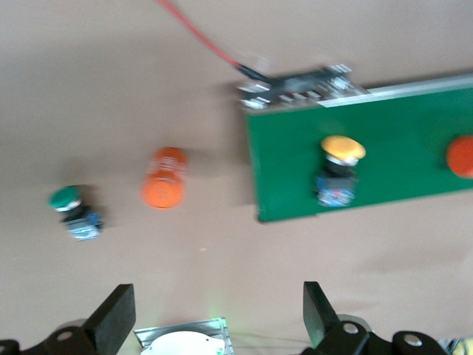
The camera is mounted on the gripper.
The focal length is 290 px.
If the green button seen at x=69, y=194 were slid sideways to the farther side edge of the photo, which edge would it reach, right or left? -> right
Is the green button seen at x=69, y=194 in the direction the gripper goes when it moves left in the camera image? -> yes
